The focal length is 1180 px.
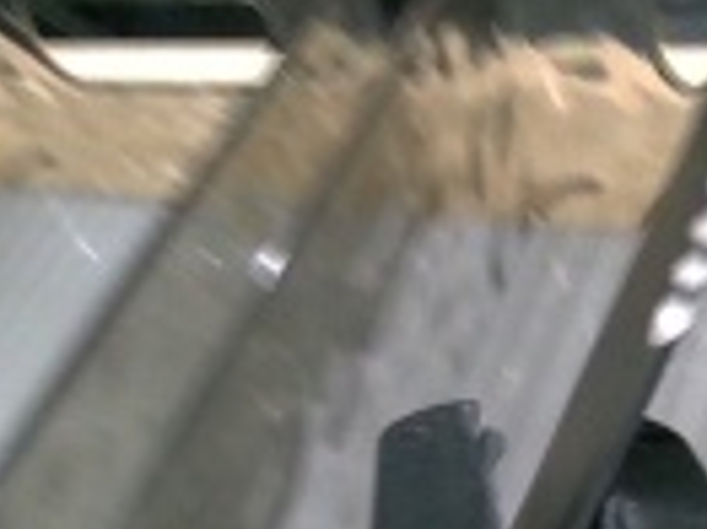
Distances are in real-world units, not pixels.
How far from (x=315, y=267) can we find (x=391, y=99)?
0.143 feet

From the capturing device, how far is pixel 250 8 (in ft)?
0.989

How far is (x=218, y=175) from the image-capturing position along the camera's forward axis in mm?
227

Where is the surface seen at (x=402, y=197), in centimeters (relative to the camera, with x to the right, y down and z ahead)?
(1.0, -1.3, 24.1)

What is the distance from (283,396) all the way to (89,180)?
178 millimetres

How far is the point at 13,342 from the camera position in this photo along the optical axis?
0.324 m

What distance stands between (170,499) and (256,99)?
87mm

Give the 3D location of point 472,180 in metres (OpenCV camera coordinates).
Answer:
(0.027, -0.018, 0.268)

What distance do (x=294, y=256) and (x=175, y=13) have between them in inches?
5.87

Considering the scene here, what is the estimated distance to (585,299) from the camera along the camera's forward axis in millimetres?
274

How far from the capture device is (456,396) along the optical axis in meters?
0.264

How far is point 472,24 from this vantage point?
26.1 cm

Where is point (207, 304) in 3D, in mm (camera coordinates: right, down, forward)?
(-27, 8, 226)

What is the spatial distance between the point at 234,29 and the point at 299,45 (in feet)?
0.263

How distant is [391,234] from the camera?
0.238 metres

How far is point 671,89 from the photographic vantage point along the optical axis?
26.7 centimetres

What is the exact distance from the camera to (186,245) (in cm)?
22.0
